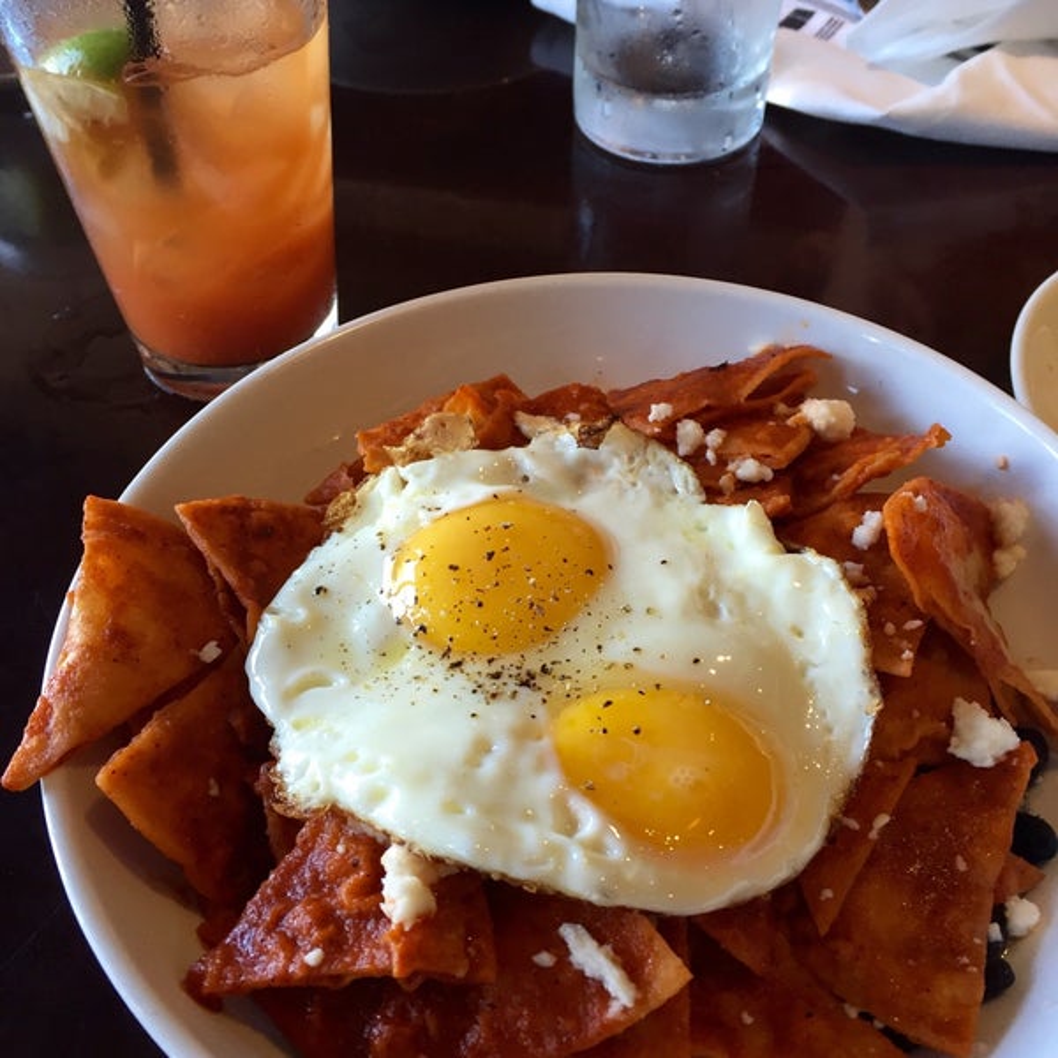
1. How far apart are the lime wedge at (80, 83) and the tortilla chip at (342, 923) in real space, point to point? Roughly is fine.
20 cm
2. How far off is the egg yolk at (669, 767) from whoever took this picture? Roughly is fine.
34 cm
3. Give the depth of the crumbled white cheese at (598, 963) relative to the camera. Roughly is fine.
32 cm
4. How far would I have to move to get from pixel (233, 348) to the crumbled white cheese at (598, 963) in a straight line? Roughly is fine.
21 cm
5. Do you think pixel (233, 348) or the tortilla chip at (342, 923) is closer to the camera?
The tortilla chip at (342, 923)
